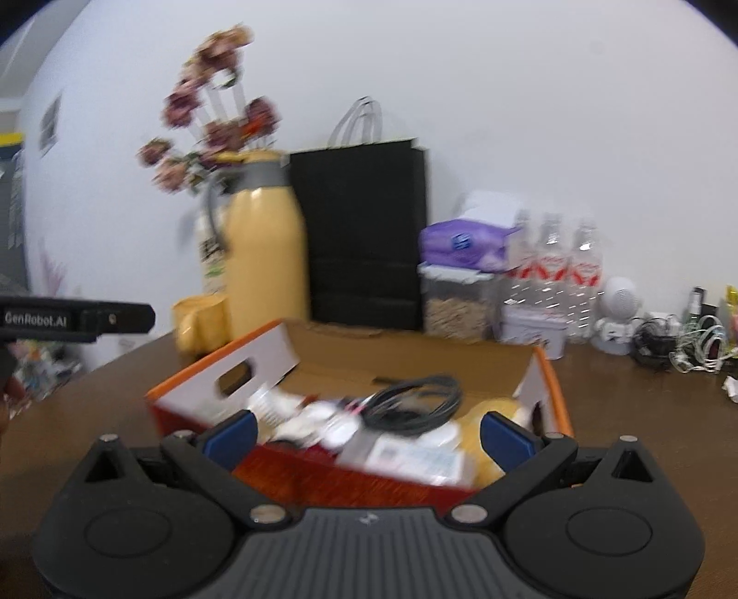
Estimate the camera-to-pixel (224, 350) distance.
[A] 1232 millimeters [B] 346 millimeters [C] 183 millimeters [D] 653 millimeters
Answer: [B]
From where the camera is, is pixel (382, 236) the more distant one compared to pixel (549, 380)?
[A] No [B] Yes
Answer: [B]
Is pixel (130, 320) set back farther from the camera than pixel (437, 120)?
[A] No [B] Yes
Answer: [A]
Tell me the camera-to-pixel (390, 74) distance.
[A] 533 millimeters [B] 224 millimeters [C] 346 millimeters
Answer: [A]
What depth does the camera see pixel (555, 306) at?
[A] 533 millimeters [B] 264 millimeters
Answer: [A]
